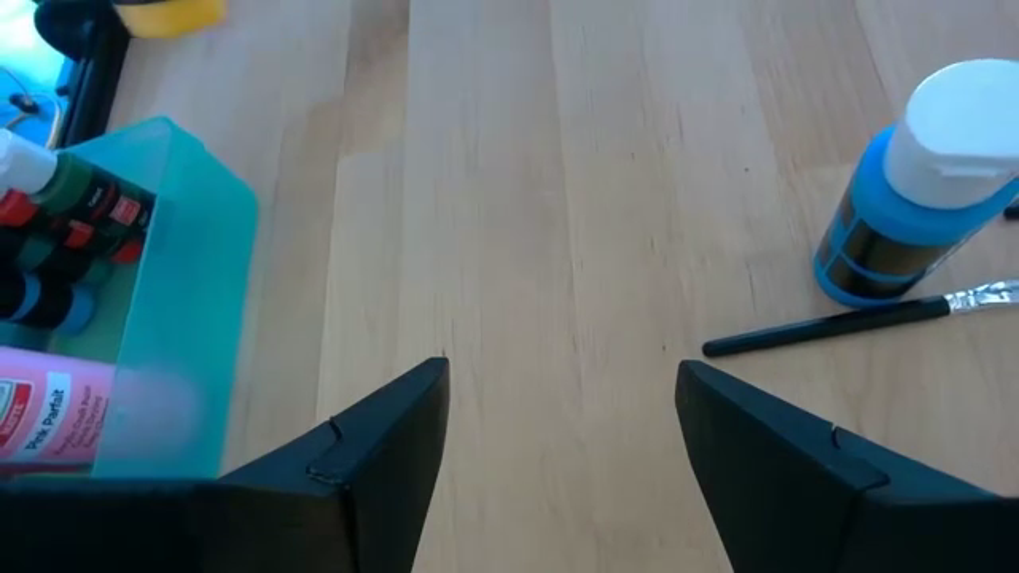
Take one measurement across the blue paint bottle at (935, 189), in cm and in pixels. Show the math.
Actual span: about 3.3 cm
Edge pixels: (876, 138), (980, 227)
Span in pixels = sqrt((980 - 876)^2 + (227 - 138)^2) = 137 px
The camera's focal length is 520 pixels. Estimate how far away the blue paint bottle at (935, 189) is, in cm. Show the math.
Depth = focal length * actual span / span in pixels = 520 * 3.3 / 137 = 12.5 cm
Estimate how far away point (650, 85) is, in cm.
25.6
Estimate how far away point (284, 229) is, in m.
0.314
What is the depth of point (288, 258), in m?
0.305
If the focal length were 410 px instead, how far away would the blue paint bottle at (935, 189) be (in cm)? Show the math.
Depth = focal length * actual span / span in pixels = 410 * 3.3 / 137 = 9.9 cm
